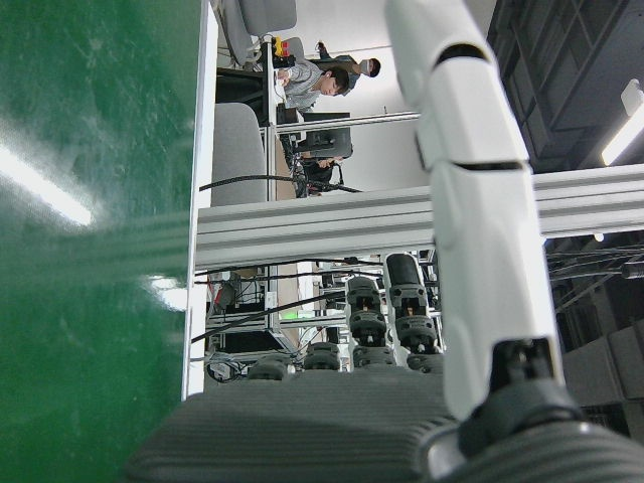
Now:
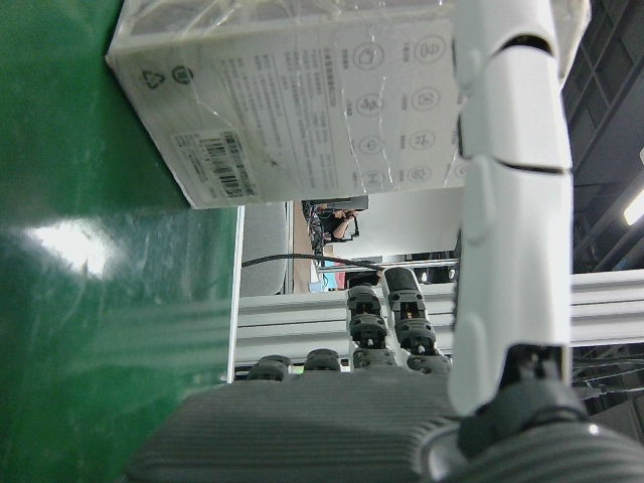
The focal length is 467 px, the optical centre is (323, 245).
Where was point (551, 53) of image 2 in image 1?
moved
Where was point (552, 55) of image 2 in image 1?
moved
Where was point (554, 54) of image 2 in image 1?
moved
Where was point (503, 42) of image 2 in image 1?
moved
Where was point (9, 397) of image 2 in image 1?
out of view
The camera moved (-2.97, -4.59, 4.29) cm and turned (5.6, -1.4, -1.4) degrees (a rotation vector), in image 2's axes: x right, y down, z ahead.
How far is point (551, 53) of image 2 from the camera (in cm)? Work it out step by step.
Match in image 1: it moved, so can't triangulate
Depth ≈ 7.4 cm
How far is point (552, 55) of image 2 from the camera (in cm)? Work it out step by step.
Match in image 1: it moved, so can't triangulate
Depth ≈ 7.4 cm
